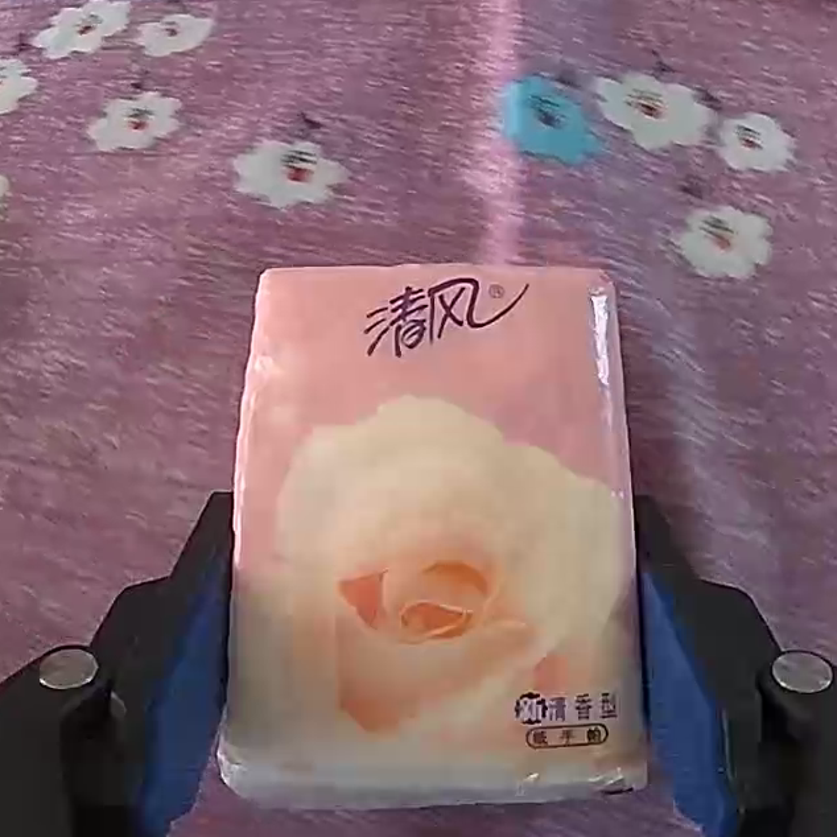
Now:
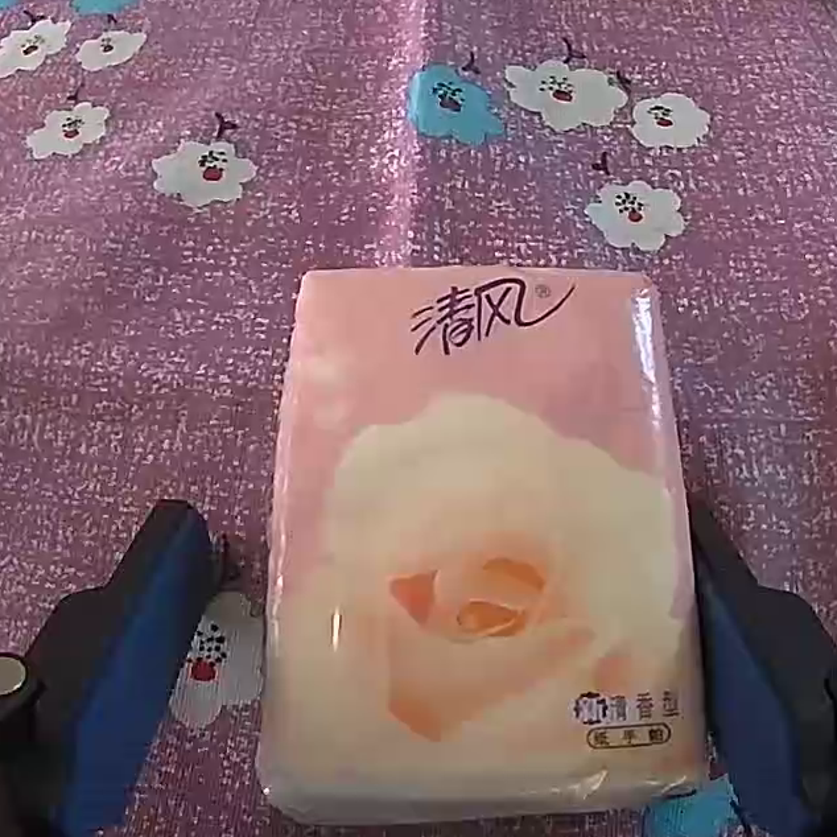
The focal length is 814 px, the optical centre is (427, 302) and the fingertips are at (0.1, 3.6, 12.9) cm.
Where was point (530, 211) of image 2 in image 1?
[628, 238]
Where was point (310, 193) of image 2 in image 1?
[404, 202]
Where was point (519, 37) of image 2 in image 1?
[607, 47]
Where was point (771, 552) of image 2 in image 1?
out of view
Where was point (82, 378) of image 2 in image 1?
[171, 398]
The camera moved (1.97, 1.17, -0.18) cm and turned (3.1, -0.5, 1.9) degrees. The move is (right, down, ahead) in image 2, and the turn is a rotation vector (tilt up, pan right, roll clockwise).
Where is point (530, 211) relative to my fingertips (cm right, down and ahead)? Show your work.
In image 1: (628, 238)
Lens distortion: small
Without the rotation = (628, 238) rotated by (-3.1, 0.5, -1.9) degrees = (633, 275)
Shift in x = 633 - 530 = 103 px
Pixels from centre = 633 - 427 = 206 px
Depth = (focal length × move right - pixels from centre × move ahead) / shift = (814 × 1.97 - 206 × (-0.18)) / 103 = (1603.58 - (-37.08)) / 103 = 1640.66 / 103 = 15.9 cm
Right of the camera = (x - centre x) × depth / focal length = (530 - 427) × 15.9 / 814 = 2.0 cm
Down from the camera = (y - centre y) × depth / focal length = (211 - 302) × 15.9 / 814 = -1.8 cm
Offset = (right, down, depth) - fingertips = (2.0, -1.8, 15.9) - (0.1, 3.6, 12.9) = (1.9, -5.4, 3.0) cm
Would the fingertips close on that exact spot? no
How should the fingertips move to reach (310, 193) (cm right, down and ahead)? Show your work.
In image 1: (404, 202)
Lens distortion: small
Without the rotation = (404, 202) rotated by (-3.1, 0.5, -1.9) degrees = (409, 247)
Shift in x = 409 - 310 = 99 px
Pixels from centre = 409 - 427 = -18 px
Depth = (focal length × move right - pixels from centre × move ahead) / shift = (814 × 1.97 - (-18) × (-0.18)) / 99 = (1603.58 - 3.24) / 99 = 1600.34 / 99 = 16.2 cm
Right of the camera = (x - centre x) × depth / focal length = (310 - 427) × 16.2 / 814 = -2.3 cm
Down from the camera = (y - centre y) × depth / focal length = (193 - 302) × 16.2 / 814 = -2.2 cm
Offset = (right, down, depth) - fingertips = (-2.3, -2.2, 16.2) - (0.1, 3.6, 12.9) = (-2.4, -5.8, 3.3) cm
Would the fingertips close on that exact spot? no
